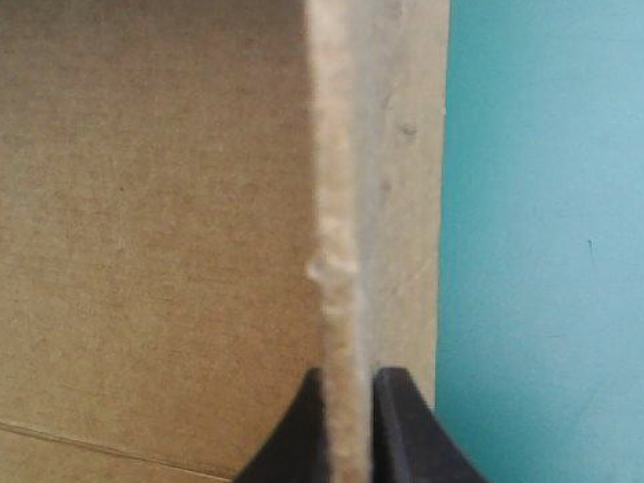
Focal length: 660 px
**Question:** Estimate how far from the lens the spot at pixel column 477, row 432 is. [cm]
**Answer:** 40.0 centimetres

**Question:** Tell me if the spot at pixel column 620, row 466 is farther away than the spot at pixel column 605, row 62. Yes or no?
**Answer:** no

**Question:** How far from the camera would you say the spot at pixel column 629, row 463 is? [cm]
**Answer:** 36.5 centimetres

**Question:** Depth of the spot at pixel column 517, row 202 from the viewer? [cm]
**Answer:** 45.2 centimetres

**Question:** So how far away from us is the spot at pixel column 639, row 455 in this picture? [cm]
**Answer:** 36.6 centimetres

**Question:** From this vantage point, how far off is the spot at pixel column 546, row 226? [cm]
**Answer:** 43.8 centimetres

